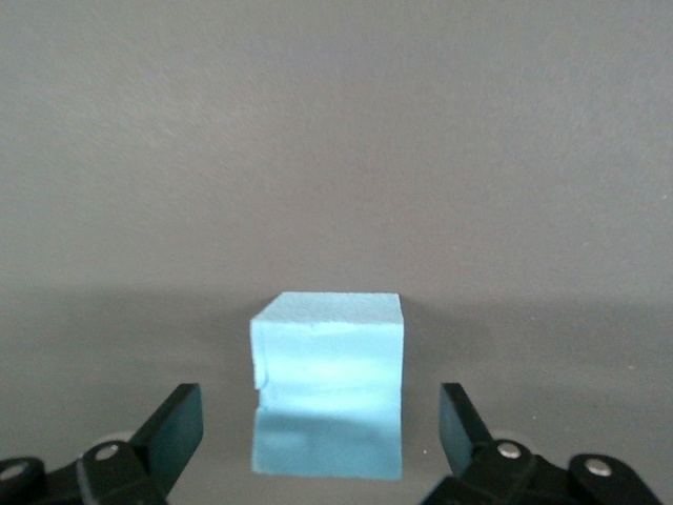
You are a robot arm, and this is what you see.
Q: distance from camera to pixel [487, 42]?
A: About 193 mm
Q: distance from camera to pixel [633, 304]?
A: About 202 mm
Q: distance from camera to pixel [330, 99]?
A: About 200 mm
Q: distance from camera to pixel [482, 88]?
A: About 196 mm
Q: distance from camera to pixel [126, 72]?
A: About 205 mm
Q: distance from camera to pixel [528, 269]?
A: About 203 mm
